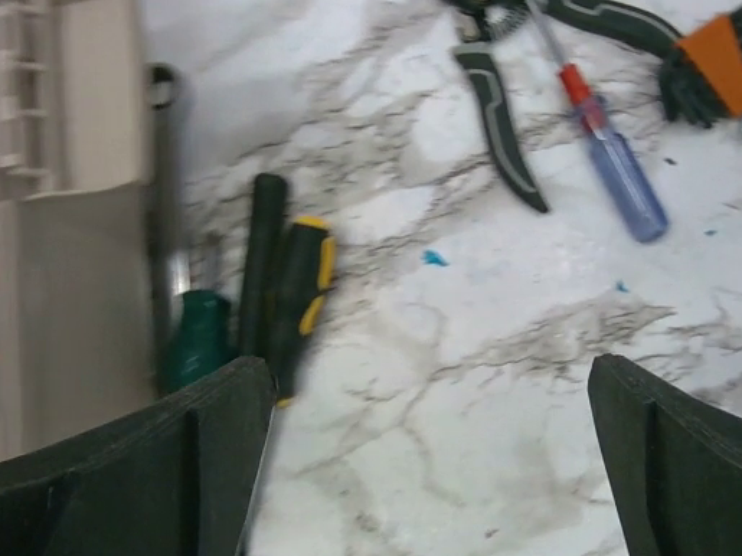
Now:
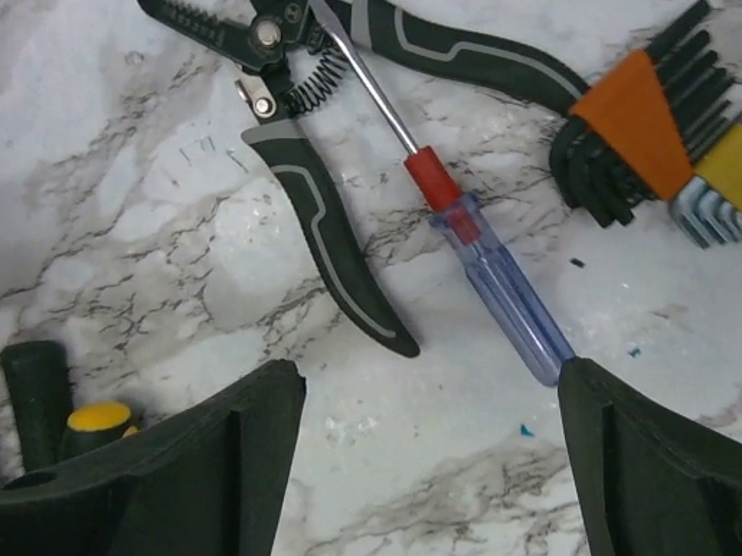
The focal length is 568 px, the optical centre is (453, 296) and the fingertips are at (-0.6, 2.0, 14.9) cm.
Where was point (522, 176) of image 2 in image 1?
[634, 98]
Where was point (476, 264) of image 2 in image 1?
[599, 141]
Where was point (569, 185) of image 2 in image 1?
[671, 92]
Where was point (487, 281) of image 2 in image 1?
[606, 155]
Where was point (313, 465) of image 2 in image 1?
[452, 299]
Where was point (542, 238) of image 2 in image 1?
[645, 141]
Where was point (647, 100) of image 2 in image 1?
[727, 45]
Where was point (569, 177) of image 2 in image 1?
[671, 88]
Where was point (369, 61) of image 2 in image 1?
[541, 14]
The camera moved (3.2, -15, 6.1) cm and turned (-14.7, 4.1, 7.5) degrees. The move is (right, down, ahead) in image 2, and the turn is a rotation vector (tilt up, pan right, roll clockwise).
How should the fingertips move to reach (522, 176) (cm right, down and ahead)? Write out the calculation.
Match in image 1: (634, 98)
Lens distortion: small
Corrected for the turn = (634, 98) rotated by (14.7, -4.1, -7.5) degrees = (572, -103)
Shift in y = -103 − 176 = -279 px
Pixels from centre = -103 − 296 = -399 px
Depth = (focal length × move down − pixels from centre × move ahead) ÷ shift = (568 × (-15) − (-399) × 6.1) ÷ (-279) = (-8520 − (-2433.9)) ÷ (-279) = -6086.1 ÷ (-279) = 21.8 cm
Right of the camera = (x − centre x) × depth ÷ focal length = (522 − 453) × 21.8 ÷ 568 = 2.6 cm
Down from the camera = (y − centre y) × depth ÷ focal length = (176 − 296) × 21.8 ÷ 568 = -4.6 cm
Offset = (right, down, depth) − fingertips = (2.6, -4.6, 21.8) − (-0.6, 2.0, 14.9) = (3.2, -6.6, 6.9) cm
If I closed now, would that point be between the fingertips? no
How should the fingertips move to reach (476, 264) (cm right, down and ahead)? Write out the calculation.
Match in image 1: (599, 141)
Lens distortion: small
Corrected for the turn = (599, 141) rotated by (14.7, -4.1, -7.5) degrees = (537, -45)
Shift in y = -45 − 264 = -309 px
Pixels from centre = -45 − 296 = -341 px
Depth = (focal length × move down − pixels from centre × move ahead) ÷ shift = (568 × (-15) − (-341) × 6.1) ÷ (-309) = (-8520 − (-2080.1)) ÷ (-309) = -6439.9 ÷ (-309) = 20.8 cm
Right of the camera = (x − centre x) × depth ÷ focal length = (476 − 453) × 20.8 ÷ 568 = 0.8 cm
Down from the camera = (y − centre y) × depth ÷ focal length = (264 − 296) × 20.8 ÷ 568 = -1.2 cm
Offset = (right, down, depth) − fingertips = (0.8, -1.2, 20.8) − (-0.6, 2.0, 14.9) = (1.4, -3.2, 5.9) cm
If I closed now, would that point be between the fingertips? no
